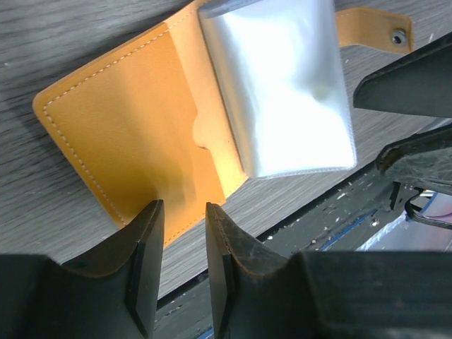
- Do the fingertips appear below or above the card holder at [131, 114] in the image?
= Below
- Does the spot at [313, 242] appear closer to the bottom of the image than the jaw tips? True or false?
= True
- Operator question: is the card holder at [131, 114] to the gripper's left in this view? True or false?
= True
